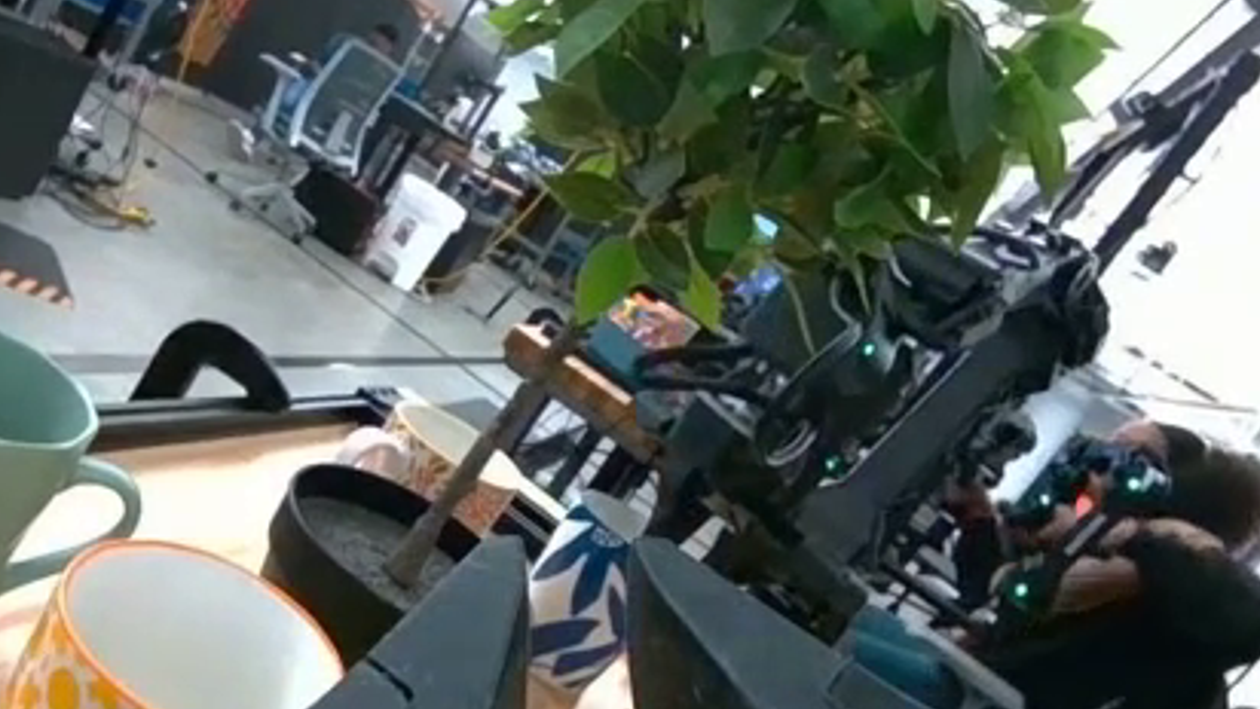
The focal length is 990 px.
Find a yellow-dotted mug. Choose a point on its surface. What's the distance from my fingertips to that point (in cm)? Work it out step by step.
Where the fingertips would meet: pixel (588, 584), depth ≈ 11.0 cm
Yellow-dotted mug: pixel (172, 664), depth ≈ 29.5 cm
Ahead = object depth − fingertip depth = 29.5 − 11.0 = 18.5 cm
Right of the fingertips ≈ -10.7 cm
Down from the fingertips ≈ 5.6 cm
Total distance = √(ahead² + right² + down²) = √(18.5² + (-10.7)² + 5.6²) = 22.1 cm
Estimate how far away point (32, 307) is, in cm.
279.9
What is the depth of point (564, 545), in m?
0.600
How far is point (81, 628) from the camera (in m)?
0.268
